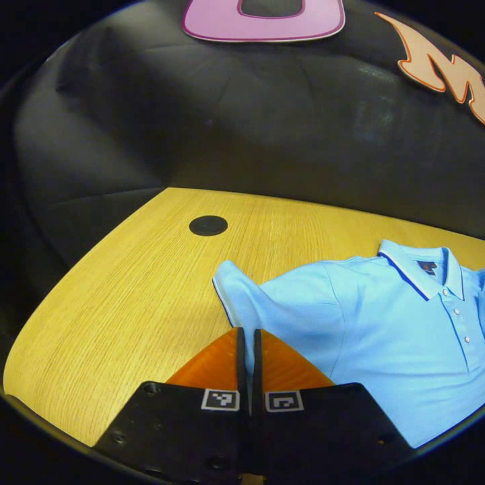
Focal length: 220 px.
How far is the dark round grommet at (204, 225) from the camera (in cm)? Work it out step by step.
Actual size ≈ 5.1 cm
Edge pixels: (188, 225), (228, 225)
Size in pixels = 228 − 188 = 40 px
Depth = focal length × actual size / size in pixels = 220 × 5.1 / 40 = 28.1 cm
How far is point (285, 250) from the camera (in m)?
0.245
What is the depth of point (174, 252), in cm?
22.2
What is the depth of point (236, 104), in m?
0.246
